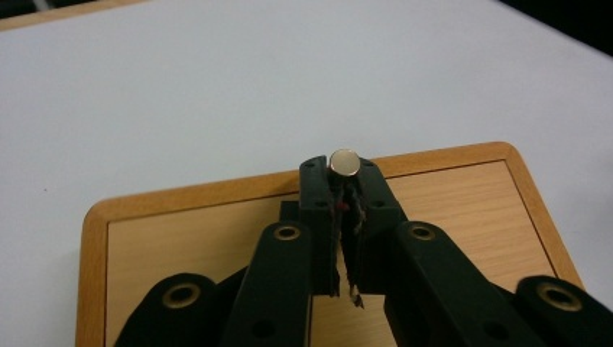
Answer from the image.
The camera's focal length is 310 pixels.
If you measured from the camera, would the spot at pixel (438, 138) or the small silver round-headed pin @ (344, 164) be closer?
The small silver round-headed pin @ (344, 164)
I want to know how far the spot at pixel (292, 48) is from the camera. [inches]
10.5 inches
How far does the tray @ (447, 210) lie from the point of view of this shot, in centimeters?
10.7 centimeters
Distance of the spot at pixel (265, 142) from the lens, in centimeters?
20.0 centimeters
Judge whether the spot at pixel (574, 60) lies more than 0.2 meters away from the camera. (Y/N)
Y
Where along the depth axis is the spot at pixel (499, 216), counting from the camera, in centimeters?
11.0 centimeters
